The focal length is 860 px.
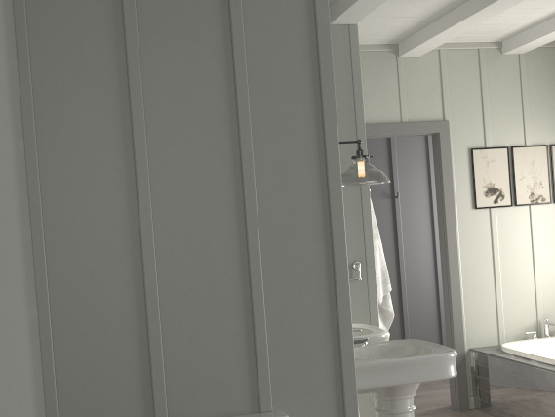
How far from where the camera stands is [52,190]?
3.14 m

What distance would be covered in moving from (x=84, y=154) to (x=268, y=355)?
3.36ft

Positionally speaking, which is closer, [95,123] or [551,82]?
[95,123]

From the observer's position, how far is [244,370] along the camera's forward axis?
10.7ft

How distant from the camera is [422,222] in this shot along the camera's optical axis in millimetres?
7861

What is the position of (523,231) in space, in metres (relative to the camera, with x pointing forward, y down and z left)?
(6.65, 0.18, -1.90)

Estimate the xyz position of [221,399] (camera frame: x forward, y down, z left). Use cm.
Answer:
(325, 73, 21)

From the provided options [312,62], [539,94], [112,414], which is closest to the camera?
[112,414]

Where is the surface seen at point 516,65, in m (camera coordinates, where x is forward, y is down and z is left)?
(6.69, -1.10, -1.85)

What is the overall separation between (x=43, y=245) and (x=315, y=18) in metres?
1.35

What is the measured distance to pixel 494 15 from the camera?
5320 millimetres

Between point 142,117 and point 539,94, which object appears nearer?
point 142,117

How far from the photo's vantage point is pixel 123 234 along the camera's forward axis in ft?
10.5

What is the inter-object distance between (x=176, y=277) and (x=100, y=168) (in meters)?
0.49

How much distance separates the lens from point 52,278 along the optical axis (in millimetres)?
3123

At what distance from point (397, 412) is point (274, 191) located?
3.90 feet

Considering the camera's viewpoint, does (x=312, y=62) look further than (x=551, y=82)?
No

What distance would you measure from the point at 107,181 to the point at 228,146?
47 centimetres

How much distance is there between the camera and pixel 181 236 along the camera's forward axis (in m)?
3.24

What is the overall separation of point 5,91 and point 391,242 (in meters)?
5.80

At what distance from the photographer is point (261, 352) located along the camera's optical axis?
3282mm

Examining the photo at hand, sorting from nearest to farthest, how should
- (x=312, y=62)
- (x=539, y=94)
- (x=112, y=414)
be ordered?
(x=112, y=414) → (x=312, y=62) → (x=539, y=94)

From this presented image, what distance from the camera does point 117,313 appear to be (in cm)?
317
